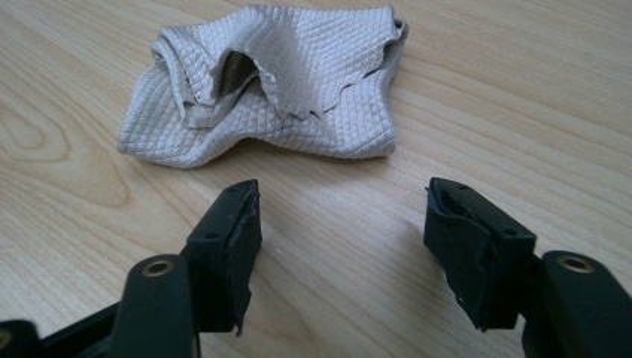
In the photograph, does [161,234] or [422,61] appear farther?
[422,61]

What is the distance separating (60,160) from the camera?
126 mm

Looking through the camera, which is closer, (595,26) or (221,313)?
(221,313)

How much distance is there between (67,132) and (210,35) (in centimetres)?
7.2

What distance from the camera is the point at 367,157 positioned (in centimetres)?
12.4

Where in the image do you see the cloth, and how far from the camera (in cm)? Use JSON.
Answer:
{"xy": [267, 82], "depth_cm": 8.8}

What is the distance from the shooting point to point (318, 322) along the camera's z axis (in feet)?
0.309

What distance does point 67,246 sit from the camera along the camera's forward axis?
0.107 m

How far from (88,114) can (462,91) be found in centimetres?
16.3

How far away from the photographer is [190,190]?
0.387ft

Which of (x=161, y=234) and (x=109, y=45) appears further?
(x=109, y=45)

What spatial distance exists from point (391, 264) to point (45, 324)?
0.105 meters

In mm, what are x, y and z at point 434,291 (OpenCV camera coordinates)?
(37, 34, 98)

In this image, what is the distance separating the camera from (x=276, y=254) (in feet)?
0.344

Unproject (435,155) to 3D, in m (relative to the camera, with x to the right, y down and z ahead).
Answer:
(0.047, -0.009, 0.125)

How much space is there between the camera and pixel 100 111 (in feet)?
0.456

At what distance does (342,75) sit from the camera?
5.24 inches

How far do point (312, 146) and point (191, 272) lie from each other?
62 millimetres
